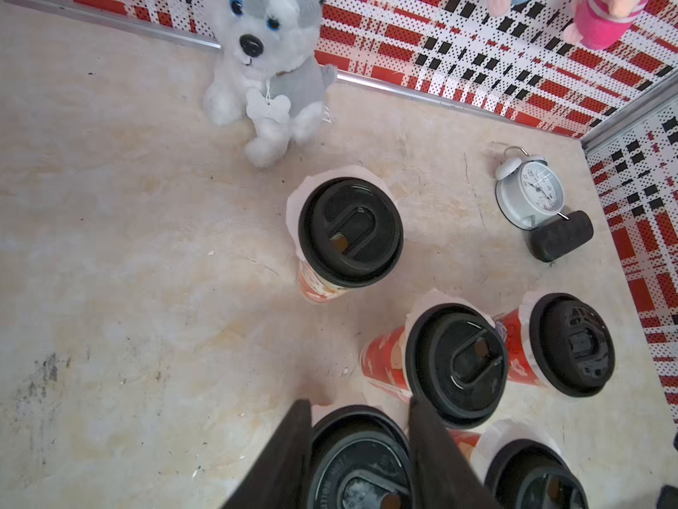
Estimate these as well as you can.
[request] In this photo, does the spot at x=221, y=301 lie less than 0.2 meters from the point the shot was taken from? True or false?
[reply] False.
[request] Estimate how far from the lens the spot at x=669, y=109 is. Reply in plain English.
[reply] 0.560 meters, roughly.
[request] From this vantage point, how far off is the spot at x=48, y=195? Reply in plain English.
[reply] Close to 0.353 meters.
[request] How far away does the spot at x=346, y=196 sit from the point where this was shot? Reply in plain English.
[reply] About 0.228 meters.
